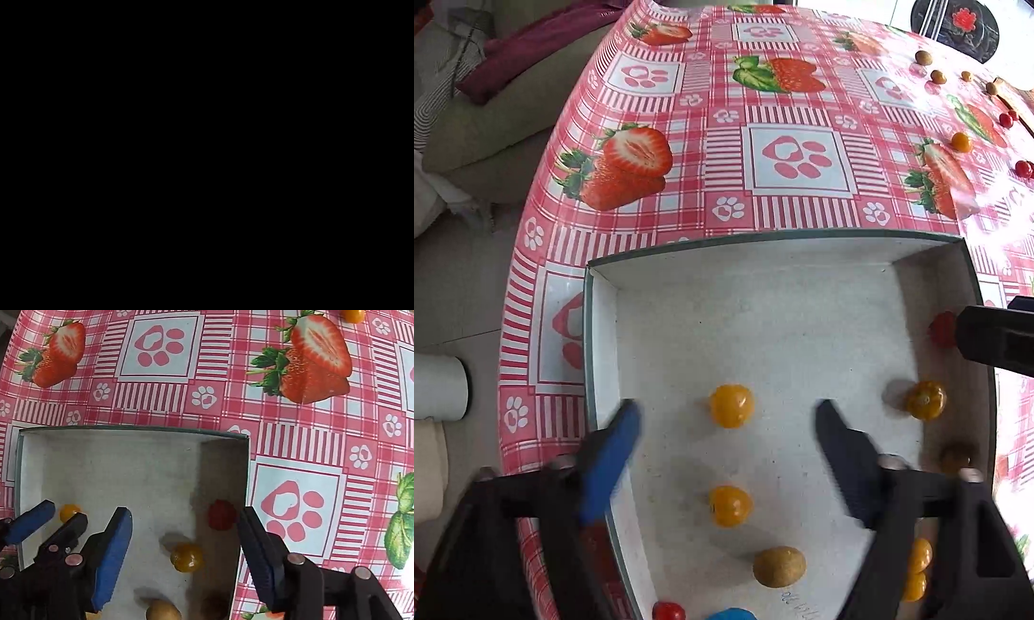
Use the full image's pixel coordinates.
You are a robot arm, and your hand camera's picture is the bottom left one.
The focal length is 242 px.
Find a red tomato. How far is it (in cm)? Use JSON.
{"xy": [221, 514], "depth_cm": 16.1}
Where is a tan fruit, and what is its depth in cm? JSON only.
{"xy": [163, 615], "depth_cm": 15.2}
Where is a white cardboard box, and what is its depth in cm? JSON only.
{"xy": [131, 458], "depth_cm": 19.3}
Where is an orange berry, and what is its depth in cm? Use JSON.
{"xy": [353, 311], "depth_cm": 13.5}
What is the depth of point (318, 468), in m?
0.15
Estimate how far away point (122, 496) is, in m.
0.19
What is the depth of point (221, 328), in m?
0.18
